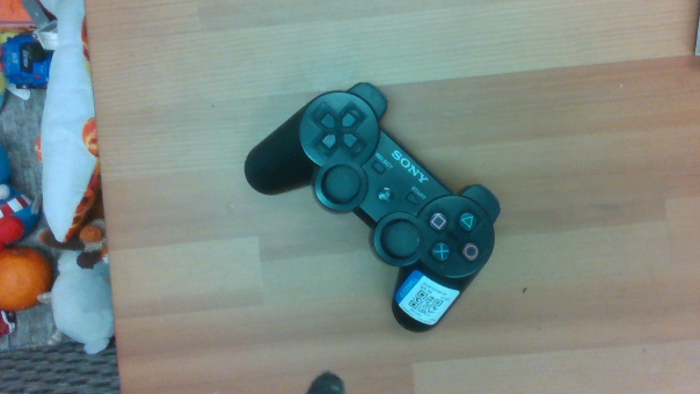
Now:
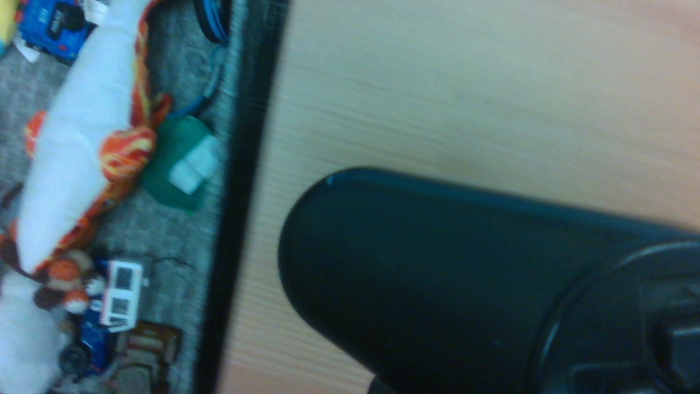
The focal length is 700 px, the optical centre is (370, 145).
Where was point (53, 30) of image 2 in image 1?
[26, 66]
